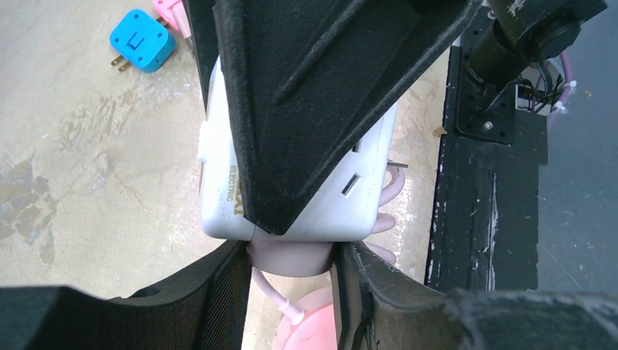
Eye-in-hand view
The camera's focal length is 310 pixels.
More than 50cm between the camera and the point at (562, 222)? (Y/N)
N.
